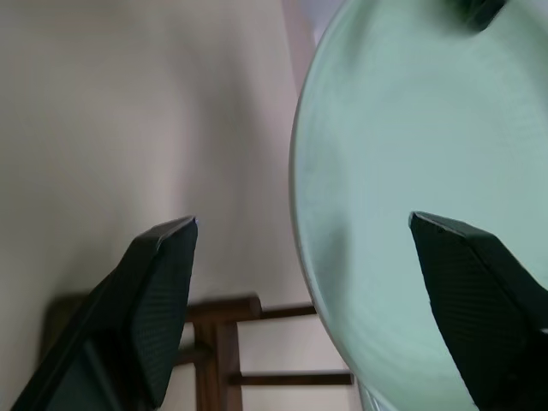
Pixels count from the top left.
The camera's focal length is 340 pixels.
Quick sanity check: pixel (x=384, y=193) more than 200 mm out from the camera? (yes/no)
no
Please report the distance between the lens and pixel (x=186, y=271). Tell me briefly.
Estimated at 89 mm.
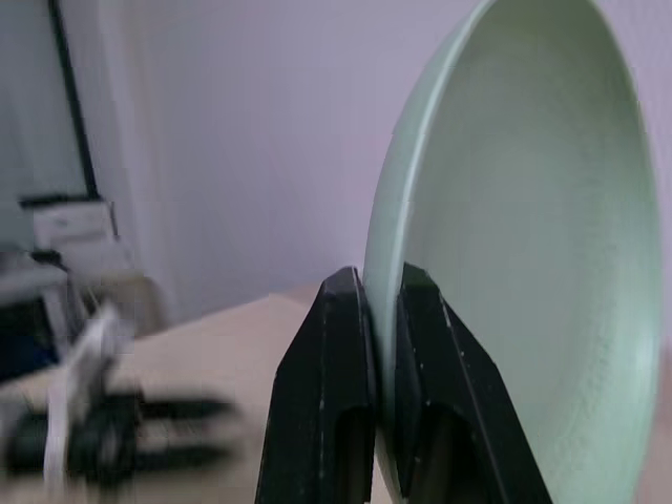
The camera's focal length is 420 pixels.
Quick sanity check: pixel (x=628, y=398) more than 95 mm out from the camera? (yes/no)
yes
Please report the distance between the lens and pixel (x=500, y=396). Tell me briefly.
Estimated at 62 mm.
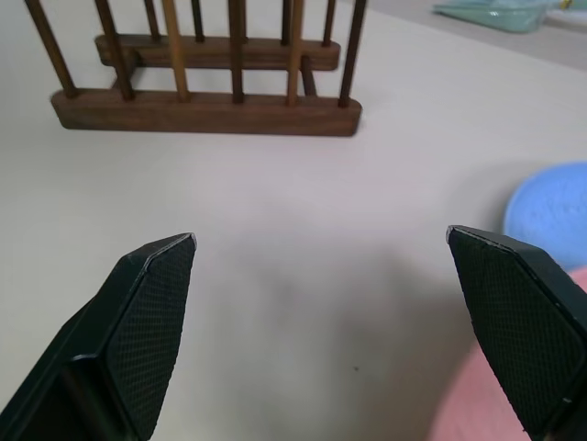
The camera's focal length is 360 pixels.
Quick sanity check: pixel (x=151, y=49) more than 220 mm out from the camera? (yes/no)
yes
Please report the distance between the lens and pixel (x=492, y=335). Tell me briefly.
Estimated at 80 mm.
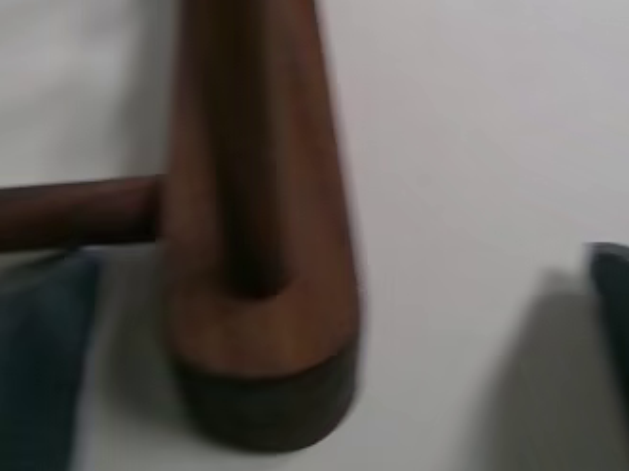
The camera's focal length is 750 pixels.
Quick sanity check: pixel (x=334, y=125) more than 200 mm out from the camera? (yes/no)
no
Please report the distance between the lens and pixel (x=194, y=381). Tell me briefly.
Estimated at 85 mm.
